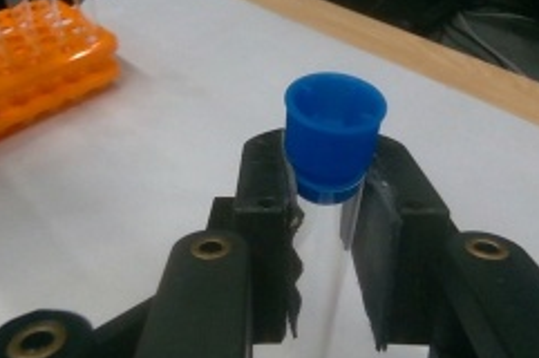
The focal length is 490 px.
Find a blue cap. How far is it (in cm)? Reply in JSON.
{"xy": [336, 108], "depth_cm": 7.3}
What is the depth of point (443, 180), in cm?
34.0
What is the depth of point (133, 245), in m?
0.301
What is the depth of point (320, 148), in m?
0.069
